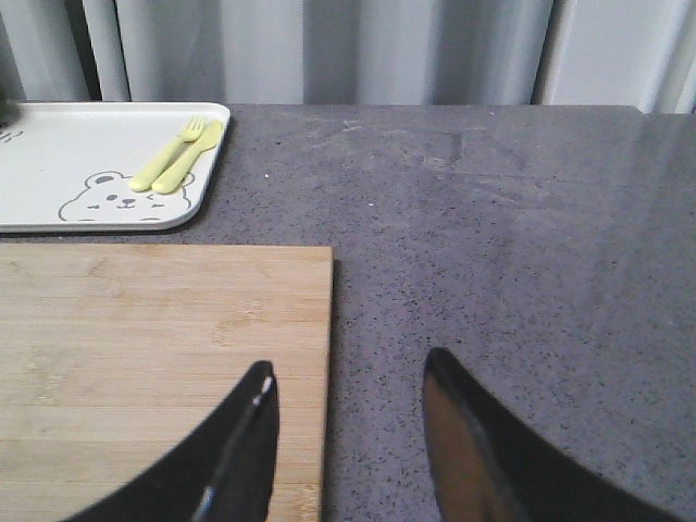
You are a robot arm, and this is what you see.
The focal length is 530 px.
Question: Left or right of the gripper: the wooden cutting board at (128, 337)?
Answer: Left, judging by the image.

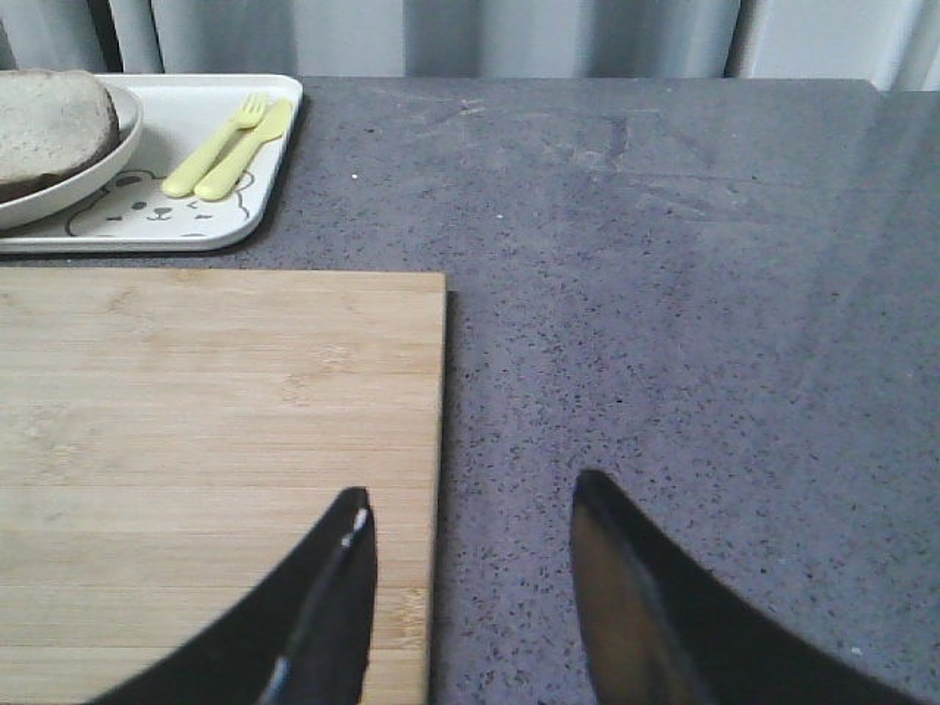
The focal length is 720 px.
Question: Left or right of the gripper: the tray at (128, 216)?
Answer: Left, judging by the image.

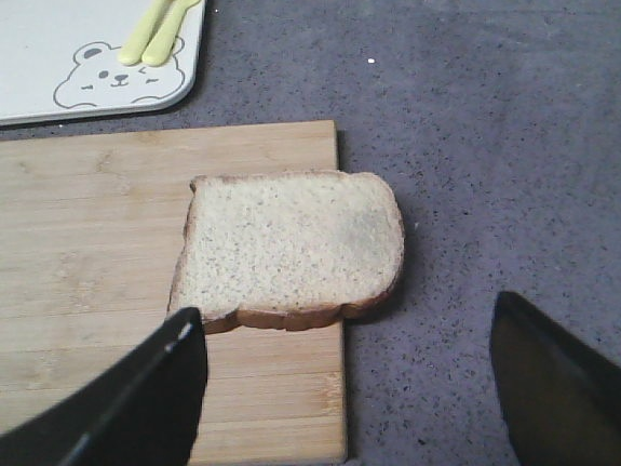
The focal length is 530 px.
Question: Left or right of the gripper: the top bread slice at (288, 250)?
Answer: Left, judging by the image.

